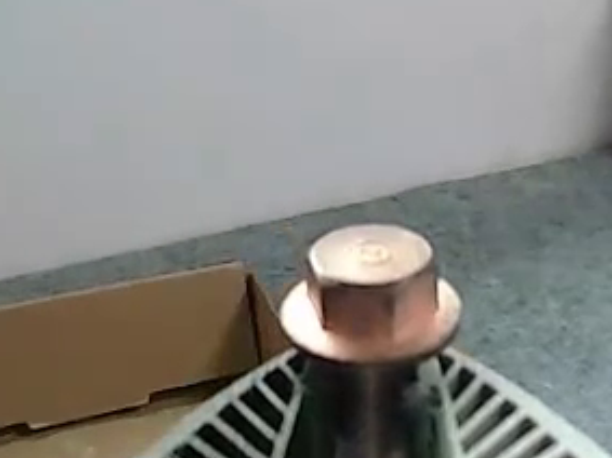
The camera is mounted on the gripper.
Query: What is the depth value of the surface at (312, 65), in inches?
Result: roughly 22.5 in
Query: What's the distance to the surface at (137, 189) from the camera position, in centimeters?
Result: roughly 55.5 cm
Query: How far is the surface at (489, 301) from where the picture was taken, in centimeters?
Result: roughly 52.2 cm
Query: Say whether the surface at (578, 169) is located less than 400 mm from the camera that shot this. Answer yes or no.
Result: no
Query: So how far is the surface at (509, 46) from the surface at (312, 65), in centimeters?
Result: roughly 14.7 cm
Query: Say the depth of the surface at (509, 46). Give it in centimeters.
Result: roughly 63.6 cm
